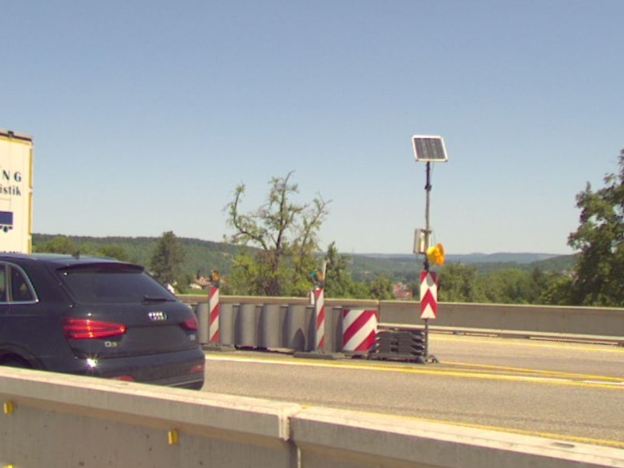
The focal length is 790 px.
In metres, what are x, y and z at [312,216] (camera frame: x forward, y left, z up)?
(57.92, 0.06, 1.20)

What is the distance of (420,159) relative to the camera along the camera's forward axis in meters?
13.1

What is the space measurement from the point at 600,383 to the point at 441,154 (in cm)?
443

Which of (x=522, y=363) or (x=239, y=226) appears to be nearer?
(x=522, y=363)

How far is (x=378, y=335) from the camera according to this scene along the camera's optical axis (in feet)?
43.7

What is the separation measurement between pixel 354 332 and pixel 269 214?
138 ft

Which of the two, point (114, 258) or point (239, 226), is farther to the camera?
point (239, 226)

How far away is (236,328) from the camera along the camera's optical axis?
6.64 metres

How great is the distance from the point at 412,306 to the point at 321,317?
877 centimetres

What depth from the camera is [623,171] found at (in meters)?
52.5

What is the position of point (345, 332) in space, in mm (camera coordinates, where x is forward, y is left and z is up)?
(13476, -545, -1622)

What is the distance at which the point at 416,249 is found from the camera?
13.1 metres

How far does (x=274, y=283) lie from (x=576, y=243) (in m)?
23.3

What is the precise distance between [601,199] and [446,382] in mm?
46232

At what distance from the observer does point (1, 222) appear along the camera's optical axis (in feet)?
43.6

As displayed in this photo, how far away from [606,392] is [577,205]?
4635 cm

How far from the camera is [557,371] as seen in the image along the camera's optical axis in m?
11.8

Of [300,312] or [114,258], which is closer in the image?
[114,258]

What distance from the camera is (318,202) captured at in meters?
58.5

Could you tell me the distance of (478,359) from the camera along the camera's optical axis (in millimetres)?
14305

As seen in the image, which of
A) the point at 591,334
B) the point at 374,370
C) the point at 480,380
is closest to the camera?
the point at 480,380

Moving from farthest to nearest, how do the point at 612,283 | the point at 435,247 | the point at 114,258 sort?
the point at 612,283
the point at 435,247
the point at 114,258

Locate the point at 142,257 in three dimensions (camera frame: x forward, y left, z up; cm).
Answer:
(664, 144, -19)
